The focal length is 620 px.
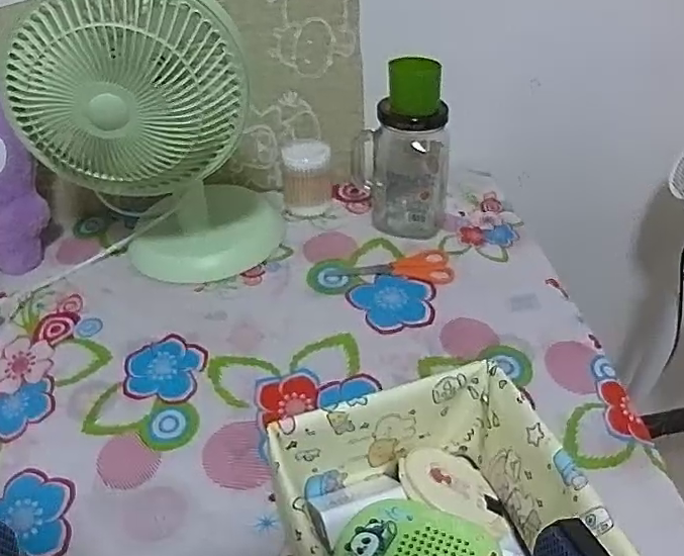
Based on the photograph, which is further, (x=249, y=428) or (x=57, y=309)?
(x=57, y=309)

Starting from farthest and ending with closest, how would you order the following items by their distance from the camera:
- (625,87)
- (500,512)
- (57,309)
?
(625,87), (57,309), (500,512)

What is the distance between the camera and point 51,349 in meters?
0.556

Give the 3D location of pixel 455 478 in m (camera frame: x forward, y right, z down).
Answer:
(0.391, 0.076, 0.130)

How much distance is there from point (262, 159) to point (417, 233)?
221mm

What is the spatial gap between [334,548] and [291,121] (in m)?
0.531

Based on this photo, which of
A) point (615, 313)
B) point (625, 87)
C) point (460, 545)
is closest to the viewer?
point (460, 545)

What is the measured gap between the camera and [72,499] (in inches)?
16.56

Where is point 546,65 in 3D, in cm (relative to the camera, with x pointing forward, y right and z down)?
(74.0, 26.5, -27.6)

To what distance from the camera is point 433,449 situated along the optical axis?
403 millimetres

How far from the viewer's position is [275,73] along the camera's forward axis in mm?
696

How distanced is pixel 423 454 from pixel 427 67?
1.229 feet

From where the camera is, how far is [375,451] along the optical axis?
1.289ft

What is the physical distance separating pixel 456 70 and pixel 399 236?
228mm

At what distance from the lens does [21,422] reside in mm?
483

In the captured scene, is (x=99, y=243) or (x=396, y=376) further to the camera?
(x=99, y=243)

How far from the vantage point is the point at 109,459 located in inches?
17.82

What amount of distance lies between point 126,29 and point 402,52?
0.372m

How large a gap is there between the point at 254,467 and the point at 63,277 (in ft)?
1.147

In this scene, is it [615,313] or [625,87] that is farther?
[615,313]

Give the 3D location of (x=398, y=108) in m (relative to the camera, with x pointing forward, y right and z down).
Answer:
(0.608, 0.058, -0.170)

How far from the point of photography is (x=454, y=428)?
40.0 centimetres

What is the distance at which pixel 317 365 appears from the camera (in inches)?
20.99
